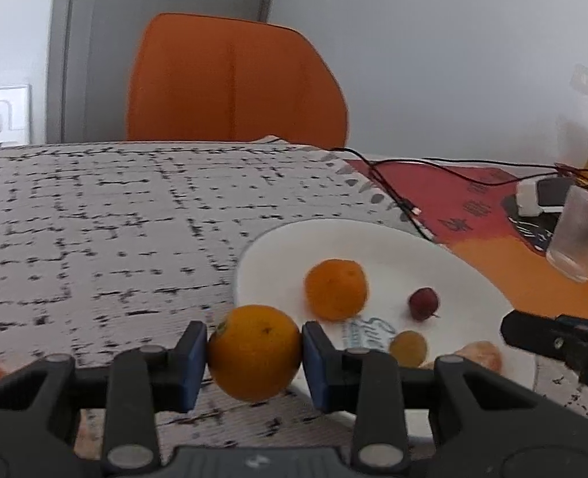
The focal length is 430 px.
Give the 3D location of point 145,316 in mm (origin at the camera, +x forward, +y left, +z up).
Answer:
(250, 91, -48)

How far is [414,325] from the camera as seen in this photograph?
0.299 metres

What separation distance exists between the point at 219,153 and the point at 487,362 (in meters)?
0.385

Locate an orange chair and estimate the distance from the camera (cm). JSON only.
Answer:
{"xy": [232, 81], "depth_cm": 79.1}

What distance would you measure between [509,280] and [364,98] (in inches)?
36.93

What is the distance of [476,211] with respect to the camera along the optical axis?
571 millimetres

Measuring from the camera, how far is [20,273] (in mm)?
243

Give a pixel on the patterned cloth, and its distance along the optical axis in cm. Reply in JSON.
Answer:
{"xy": [2, 237], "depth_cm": 26.9}

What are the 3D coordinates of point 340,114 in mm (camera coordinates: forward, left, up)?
(866, -100, 260)

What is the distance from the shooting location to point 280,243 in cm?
29.8

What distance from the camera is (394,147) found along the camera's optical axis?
1.161 m

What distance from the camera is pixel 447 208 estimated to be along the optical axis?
1.800ft

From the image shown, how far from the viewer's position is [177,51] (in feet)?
2.226

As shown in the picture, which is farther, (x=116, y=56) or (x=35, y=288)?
(x=116, y=56)

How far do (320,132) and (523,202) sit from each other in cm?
43.0

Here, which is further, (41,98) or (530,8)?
(41,98)

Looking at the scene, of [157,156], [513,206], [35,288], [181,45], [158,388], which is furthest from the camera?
[181,45]

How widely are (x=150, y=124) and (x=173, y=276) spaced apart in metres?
0.435

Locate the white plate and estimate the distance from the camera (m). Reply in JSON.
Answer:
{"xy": [375, 242], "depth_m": 0.338}

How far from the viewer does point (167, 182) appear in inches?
15.89
